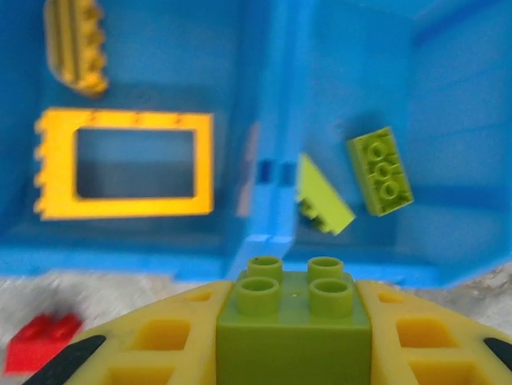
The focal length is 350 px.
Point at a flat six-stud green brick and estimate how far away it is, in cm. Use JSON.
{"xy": [381, 170], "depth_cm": 27.9}
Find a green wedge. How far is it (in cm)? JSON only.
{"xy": [321, 198], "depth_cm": 25.0}
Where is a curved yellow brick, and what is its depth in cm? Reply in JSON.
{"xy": [75, 39], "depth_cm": 21.2}
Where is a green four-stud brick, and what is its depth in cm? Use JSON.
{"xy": [293, 336], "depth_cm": 6.7}
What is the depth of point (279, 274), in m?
0.087
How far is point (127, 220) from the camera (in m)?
0.240
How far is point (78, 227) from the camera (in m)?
0.231
